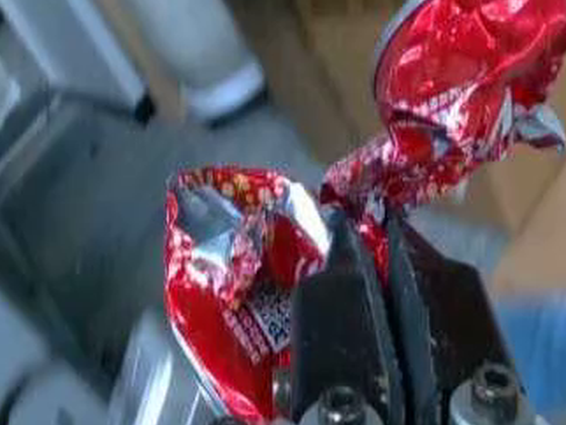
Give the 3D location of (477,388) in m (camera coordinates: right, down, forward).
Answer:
(0.032, 0.022, 0.091)

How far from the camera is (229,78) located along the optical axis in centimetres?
140.8

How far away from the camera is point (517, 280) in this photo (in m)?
0.739

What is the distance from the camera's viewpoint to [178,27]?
1.396m

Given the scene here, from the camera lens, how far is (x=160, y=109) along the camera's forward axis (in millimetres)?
1750

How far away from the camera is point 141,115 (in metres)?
1.811

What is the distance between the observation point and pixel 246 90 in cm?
140.3

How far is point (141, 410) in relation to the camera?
0.984 ft

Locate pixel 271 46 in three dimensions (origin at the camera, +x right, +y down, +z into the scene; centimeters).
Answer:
(-1.8, -21.2, 99.1)

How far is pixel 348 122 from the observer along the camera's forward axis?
3.078ft

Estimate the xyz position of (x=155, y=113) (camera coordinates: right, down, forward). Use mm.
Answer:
(-390, -226, 1791)

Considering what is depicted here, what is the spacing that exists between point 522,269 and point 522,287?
2.5cm

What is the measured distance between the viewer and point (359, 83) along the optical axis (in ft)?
2.769
